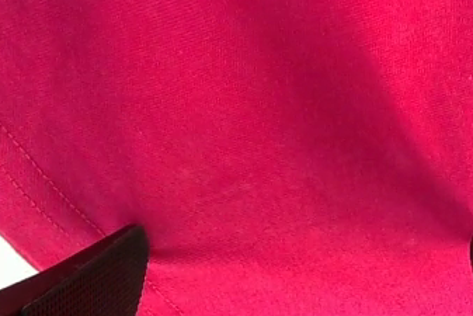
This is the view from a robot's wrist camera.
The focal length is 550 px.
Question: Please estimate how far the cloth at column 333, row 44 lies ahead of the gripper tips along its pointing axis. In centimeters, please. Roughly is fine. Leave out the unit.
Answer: 2

